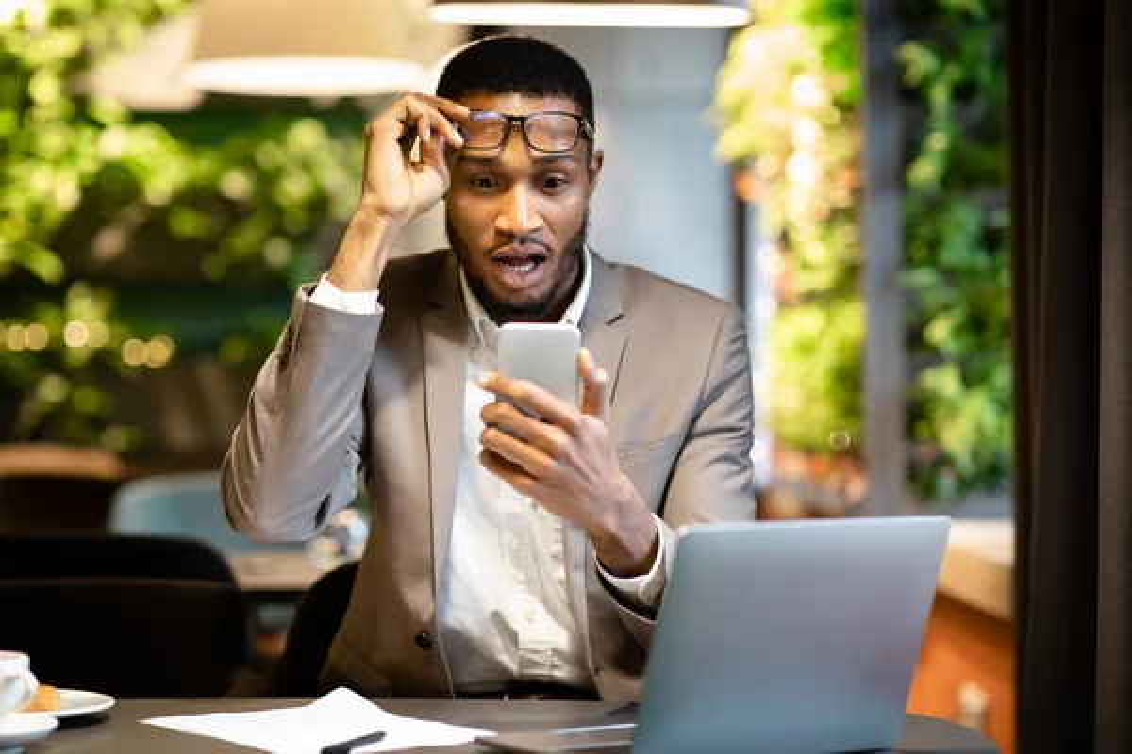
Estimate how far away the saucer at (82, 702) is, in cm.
202.5
